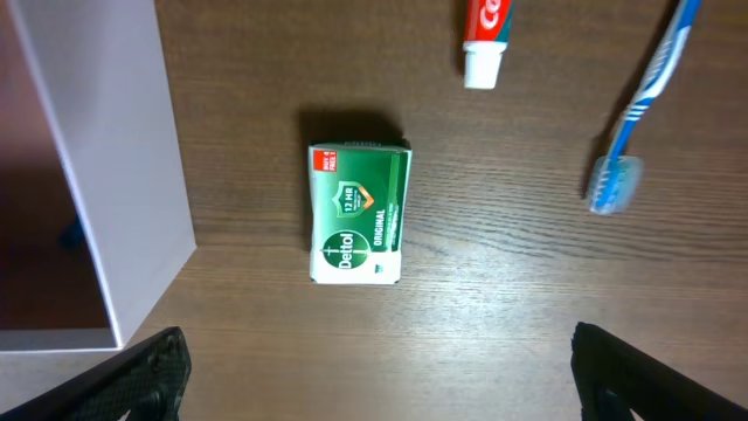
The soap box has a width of 0.051m.
